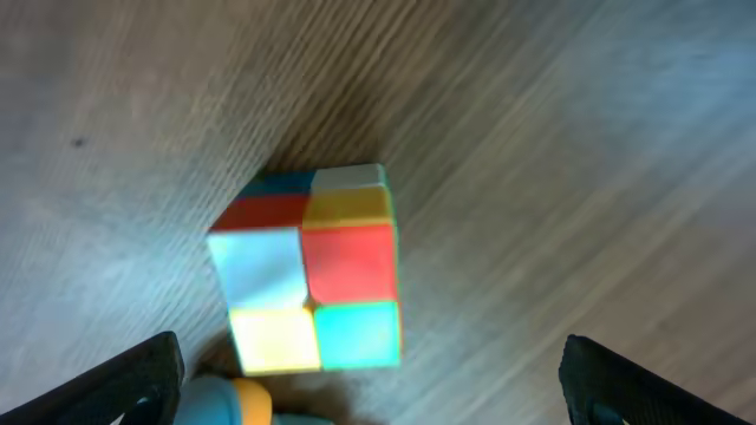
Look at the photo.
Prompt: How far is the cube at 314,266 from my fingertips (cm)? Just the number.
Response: 2.7

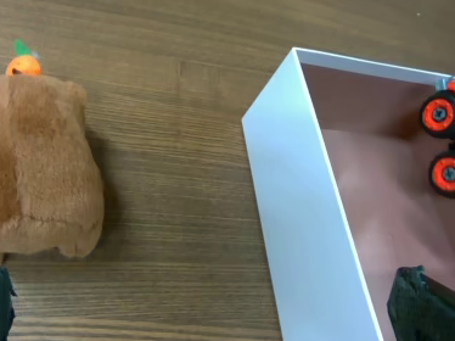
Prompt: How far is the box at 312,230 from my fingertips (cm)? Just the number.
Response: 15.6

